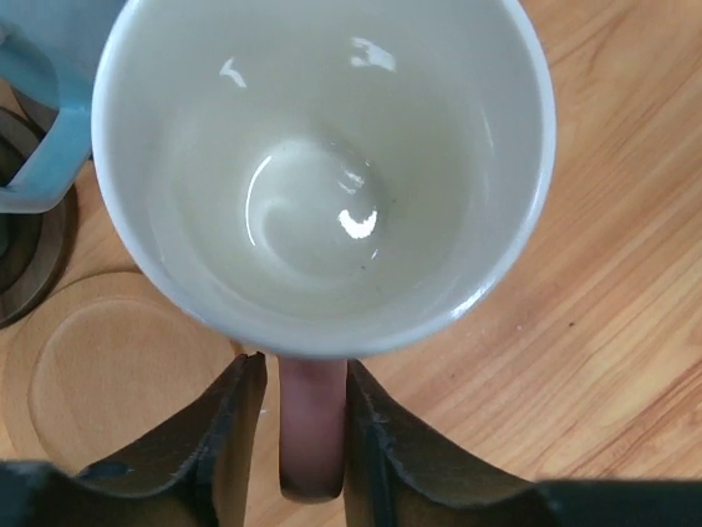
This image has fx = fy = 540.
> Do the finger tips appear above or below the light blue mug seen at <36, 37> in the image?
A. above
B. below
B
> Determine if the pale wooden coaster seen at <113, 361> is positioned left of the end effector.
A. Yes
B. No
A
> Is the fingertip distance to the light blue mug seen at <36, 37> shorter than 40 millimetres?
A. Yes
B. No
B
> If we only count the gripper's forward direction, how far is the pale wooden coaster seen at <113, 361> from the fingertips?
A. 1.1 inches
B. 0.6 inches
A
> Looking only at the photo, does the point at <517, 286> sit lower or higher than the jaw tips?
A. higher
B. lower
A
